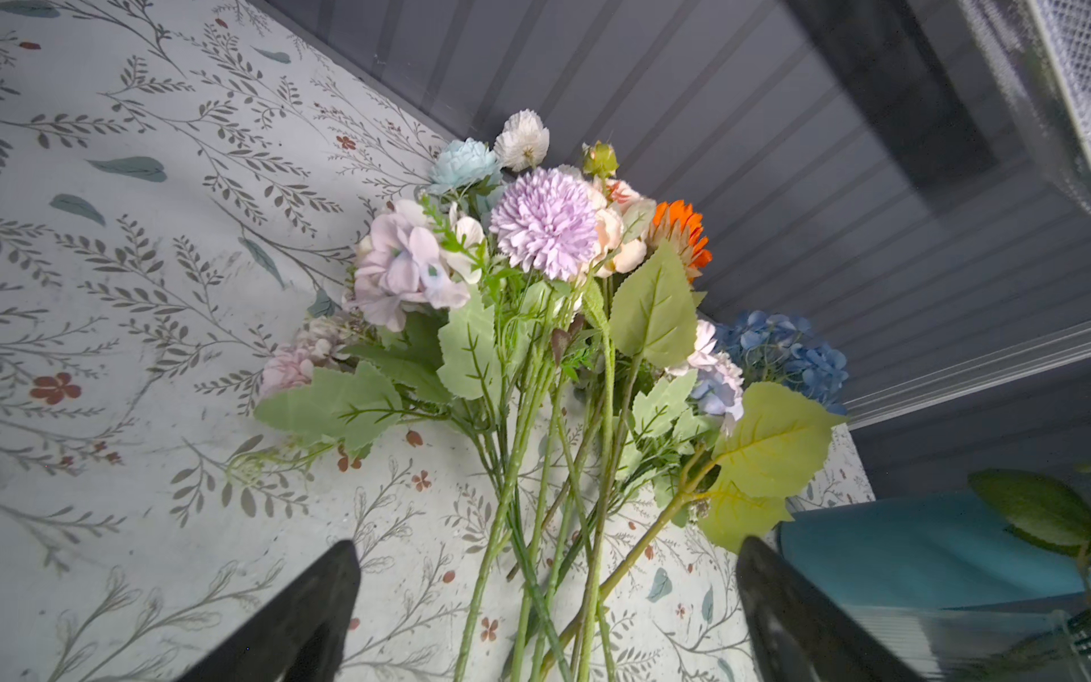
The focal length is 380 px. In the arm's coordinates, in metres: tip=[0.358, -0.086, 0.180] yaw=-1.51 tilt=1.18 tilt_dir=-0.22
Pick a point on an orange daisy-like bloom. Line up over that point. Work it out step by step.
Orange daisy-like bloom: at (676, 223)
Going straight down, the gripper lands at: (369, 607)
Error right in the image ≈ 0.154 m
Error up in the image ≈ 0.256 m
Image right, in the arm's axes = (cos(yaw), sin(yaw)) = (cos(-1.51), sin(-1.51)) = (0.061, -0.998)
Image up, in the arm's axes = (-sin(yaw), cos(yaw)) = (0.998, 0.061)
Move = error right × image right + error up × image up = 0.154 × (0.061, -0.998) + 0.256 × (0.998, 0.061) = (0.265, -0.138) m
Target = tip + move = (0.358, -0.086) + (0.265, -0.138) = (0.623, -0.224) m
Distance to move = √(0.265² + (-0.138)²) = 0.299 m
Lined up to begin with (within 0.02 m)? 0.299 ≥ 0.02, so no
